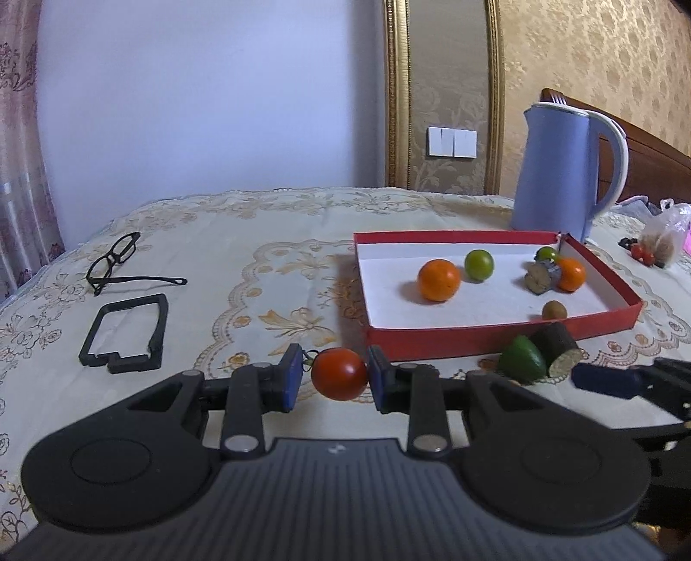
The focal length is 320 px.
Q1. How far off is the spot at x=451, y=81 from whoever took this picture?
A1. around 0.809 metres

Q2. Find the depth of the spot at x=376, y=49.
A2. around 0.802 metres

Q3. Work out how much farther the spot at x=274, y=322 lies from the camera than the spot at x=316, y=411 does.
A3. around 0.088 metres

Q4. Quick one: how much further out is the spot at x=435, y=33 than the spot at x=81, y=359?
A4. around 0.515 metres

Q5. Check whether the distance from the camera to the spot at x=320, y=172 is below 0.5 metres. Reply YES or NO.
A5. NO

